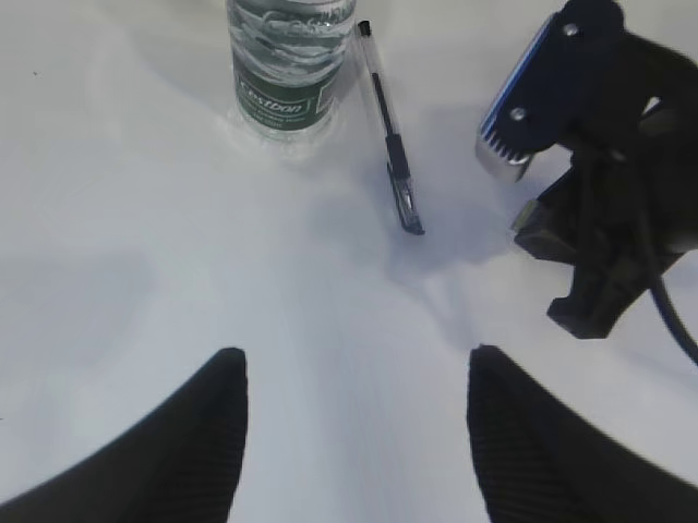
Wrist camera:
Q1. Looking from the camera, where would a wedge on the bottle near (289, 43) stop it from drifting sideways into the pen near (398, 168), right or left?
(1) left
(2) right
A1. 2

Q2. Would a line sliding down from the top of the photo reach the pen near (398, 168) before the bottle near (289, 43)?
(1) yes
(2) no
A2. 2

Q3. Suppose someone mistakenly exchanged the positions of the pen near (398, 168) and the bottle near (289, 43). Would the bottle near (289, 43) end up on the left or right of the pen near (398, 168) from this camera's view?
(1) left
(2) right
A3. 2

